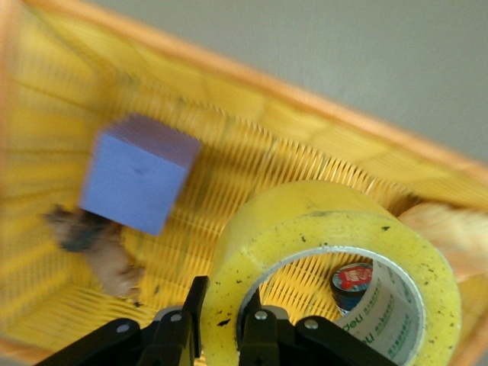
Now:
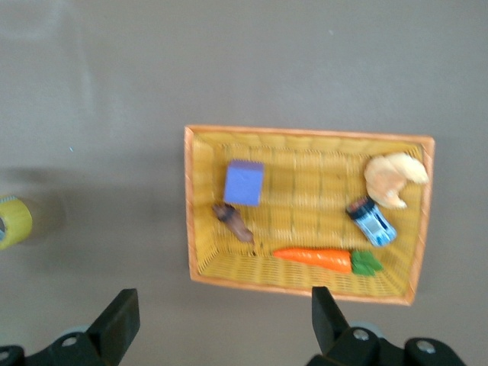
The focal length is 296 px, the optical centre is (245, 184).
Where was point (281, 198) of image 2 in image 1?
[217, 220]
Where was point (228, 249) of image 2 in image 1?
[89, 281]
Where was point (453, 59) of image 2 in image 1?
out of view
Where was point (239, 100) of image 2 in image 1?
out of view
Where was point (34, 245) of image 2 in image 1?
out of view
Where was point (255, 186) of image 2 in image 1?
[161, 195]
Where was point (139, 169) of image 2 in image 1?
out of view
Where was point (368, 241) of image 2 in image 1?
hidden
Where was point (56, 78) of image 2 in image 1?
out of view
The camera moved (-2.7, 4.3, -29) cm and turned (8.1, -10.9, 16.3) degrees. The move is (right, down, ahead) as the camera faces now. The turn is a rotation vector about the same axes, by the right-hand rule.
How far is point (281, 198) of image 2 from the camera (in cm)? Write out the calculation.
Match in image 1: (217, 220)
Lens distortion: small
With the camera's turn undone = (217, 220) rotated by (-8.1, 10.9, -16.3) degrees = (291, 262)
Disparity in y = 262 − 198 = 64 px
Pixels from centre = 262 − 184 = 78 px
Depth = (focal length × move down − pixels from centre × move ahead) ÷ disparity = (296 × 4.3 − 78 × (-29)) ÷ 64 = (1272.8 − (-2262)) ÷ 64 = 3534.8 ÷ 64 = 55.2 cm
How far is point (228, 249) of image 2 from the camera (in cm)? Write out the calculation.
Match in image 1: (89, 281)
Lens distortion: small
With the camera's turn undone = (89, 281) rotated by (-8.1, 10.9, -16.3) degrees = (185, 354)
Disparity in y = 354 − 249 = 105 px
Pixels from centre = 354 − 184 = 170 px
Depth = (focal length × move down − pixels from centre × move ahead) ÷ disparity = (296 × 4.3 − 170 × (-29)) ÷ 105 = (1272.8 − (-4930)) ÷ 105 = 6202.8 ÷ 105 = 59.1 cm
